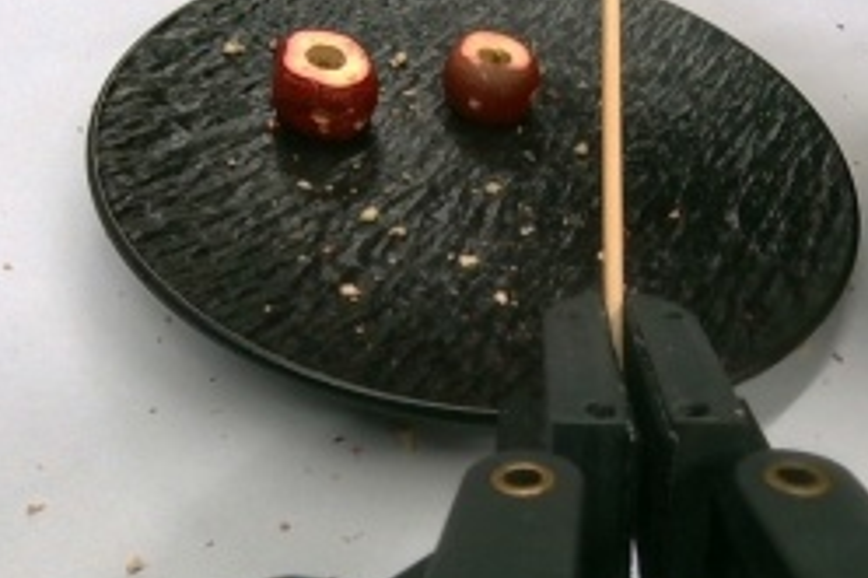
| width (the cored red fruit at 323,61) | 2.7 cm. |
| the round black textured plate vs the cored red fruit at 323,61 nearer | The round black textured plate. |
